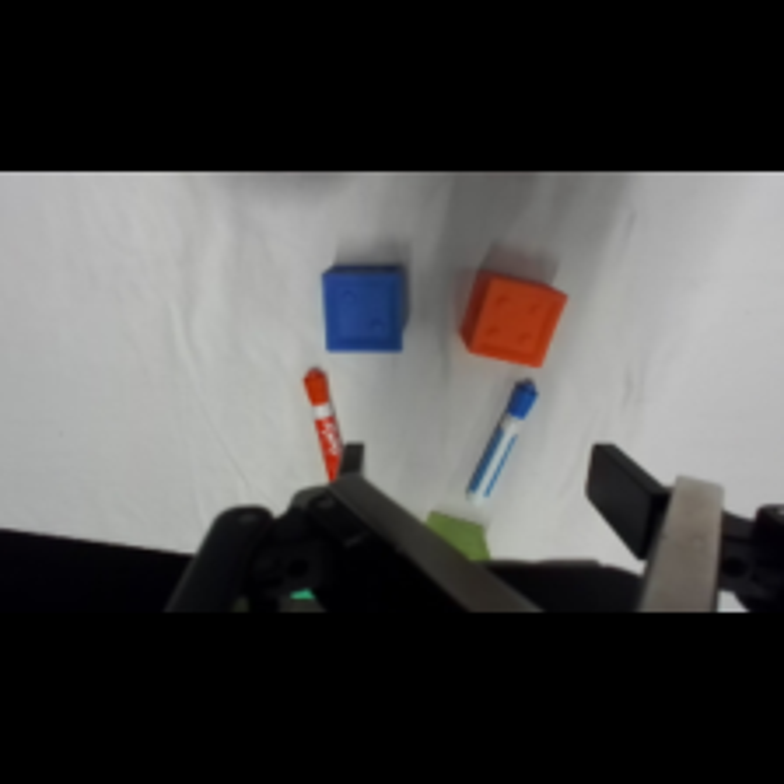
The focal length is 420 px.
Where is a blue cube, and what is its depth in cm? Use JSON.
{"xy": [365, 309], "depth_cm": 28.8}
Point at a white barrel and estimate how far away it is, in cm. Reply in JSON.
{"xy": [502, 442], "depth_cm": 37.5}
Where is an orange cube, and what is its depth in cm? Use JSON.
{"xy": [512, 320], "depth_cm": 28.7}
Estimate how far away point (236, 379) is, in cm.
36.6
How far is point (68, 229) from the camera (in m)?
0.320
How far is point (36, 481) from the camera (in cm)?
40.6
